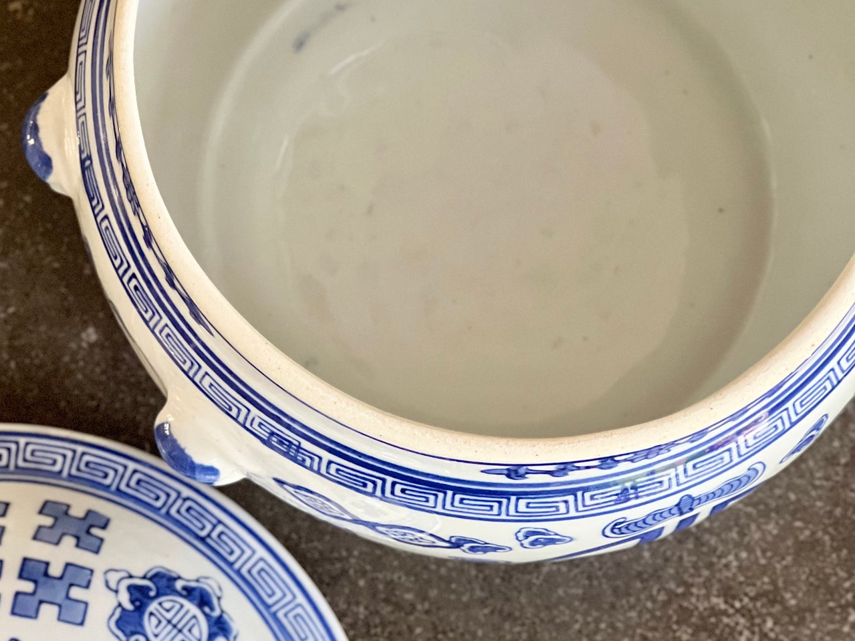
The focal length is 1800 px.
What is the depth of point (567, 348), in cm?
53.5
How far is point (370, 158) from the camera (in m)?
0.545
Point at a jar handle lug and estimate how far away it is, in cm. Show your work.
Location: (53, 138)
Opposite edges: (51, 86), (55, 192)
Span in pixels = √((55 − 51)² + (192 − 86)²) = 106 px
True span ≈ 2.7 cm
Distance = focal length × true span ÷ span in pixels = 1800 × 2.7 ÷ 106 = 45.8 cm
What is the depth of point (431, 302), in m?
0.538
